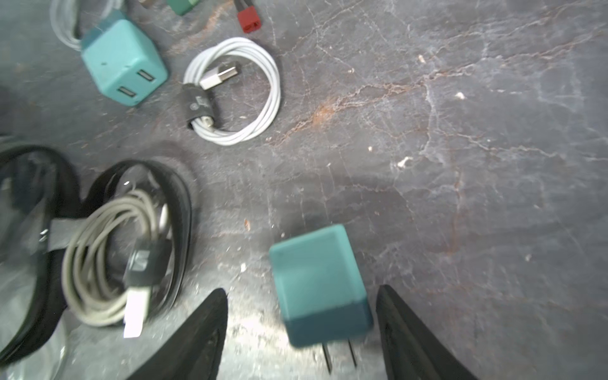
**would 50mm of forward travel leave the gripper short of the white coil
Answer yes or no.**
Yes.

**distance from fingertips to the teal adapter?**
Measured from the fingertips, the teal adapter is 12mm away.

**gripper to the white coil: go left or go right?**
To bring the tool in line with the white coil, nudge it left.

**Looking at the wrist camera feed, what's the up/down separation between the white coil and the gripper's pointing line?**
From the hand camera's perspective, the white coil is offset from the gripper centerline by 73mm up.

